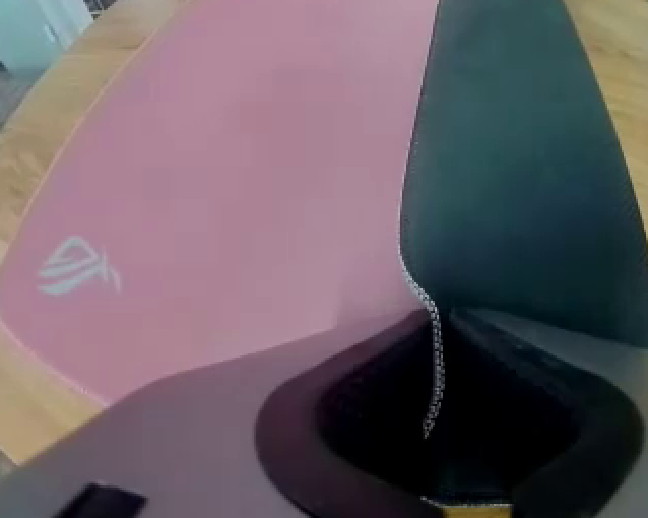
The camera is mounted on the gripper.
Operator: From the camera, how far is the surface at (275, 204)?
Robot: Around 13.7 cm
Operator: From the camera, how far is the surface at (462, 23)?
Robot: Around 12.0 cm
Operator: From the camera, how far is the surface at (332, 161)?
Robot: Around 13.2 cm
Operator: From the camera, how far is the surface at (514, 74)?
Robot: Around 10.4 cm
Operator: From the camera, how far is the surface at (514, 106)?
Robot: Around 10.3 cm
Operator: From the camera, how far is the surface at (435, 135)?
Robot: Around 11.4 cm
